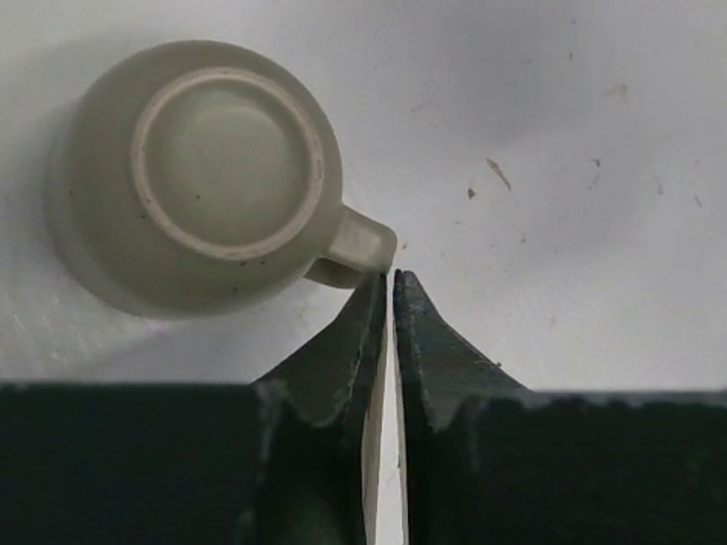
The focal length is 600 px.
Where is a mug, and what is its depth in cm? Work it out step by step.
Pixel: (194, 183)
Opposite edges: (187, 42), (236, 307)
Size in pixels = sqrt((236 - 187)^2 + (307 - 42)^2) = 269 px
Real size ≈ 5.7 cm
Distance = focal length * real size / size in pixels = 600 * 5.7 / 269 = 12.7 cm
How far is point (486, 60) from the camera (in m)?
0.234
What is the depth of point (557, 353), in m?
0.233
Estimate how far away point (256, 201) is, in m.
0.126
